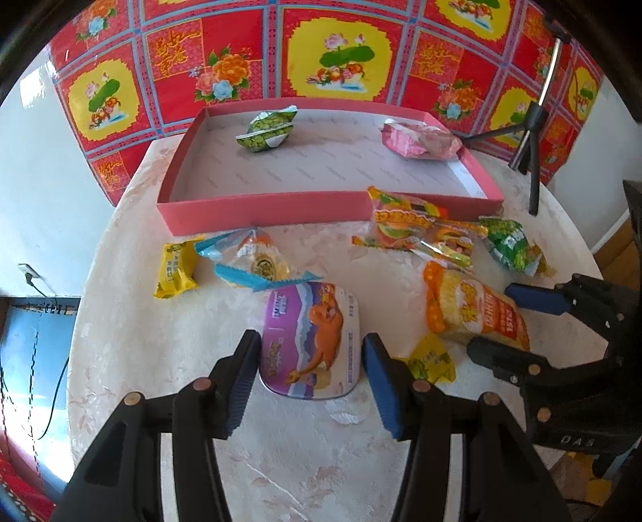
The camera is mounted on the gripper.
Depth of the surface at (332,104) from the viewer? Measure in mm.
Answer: 238 millimetres
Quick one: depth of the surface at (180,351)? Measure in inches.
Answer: 4.6 inches
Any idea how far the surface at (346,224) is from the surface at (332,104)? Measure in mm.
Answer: 177 millimetres
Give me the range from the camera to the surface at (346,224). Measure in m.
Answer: 0.170 metres
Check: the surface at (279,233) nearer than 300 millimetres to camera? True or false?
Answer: true
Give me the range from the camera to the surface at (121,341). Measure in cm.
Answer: 11.3 centimetres
